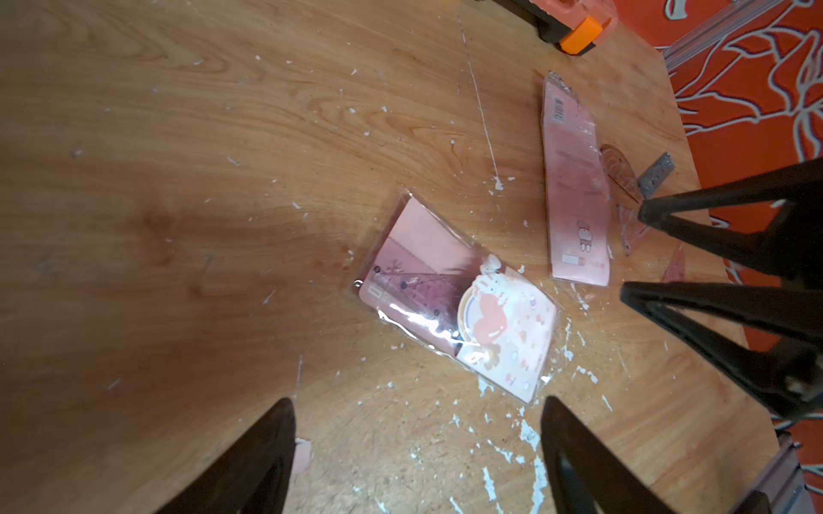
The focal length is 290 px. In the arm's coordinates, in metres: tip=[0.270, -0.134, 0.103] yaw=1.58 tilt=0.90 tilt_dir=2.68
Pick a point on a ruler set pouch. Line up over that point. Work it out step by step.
Ruler set pouch: at (438, 288)
Spot straight below the gripper: (341, 383)
Error right in the picture ≈ 0.068 m
Error up in the picture ≈ 0.057 m
Picture right, in the arm's axes = (cos(yaw), sin(yaw)) = (cos(1.58), sin(1.58)) = (-0.009, 1.000)
Picture up, in the arm's axes = (-sin(yaw), cos(yaw)) = (-1.000, -0.009)
Move = error right × picture right + error up × picture up = 0.068 × (-0.009, 1.000) + 0.057 × (-1.000, -0.009) = (-0.058, 0.067) m
New position = tip + move = (0.270, -0.134) + (-0.058, 0.067) = (0.212, -0.067) m
Distance to move = √((-0.058)² + 0.067²) = 0.089 m
Lined up before the move (within 0.02 m)? 0.089 ≥ 0.02, so no
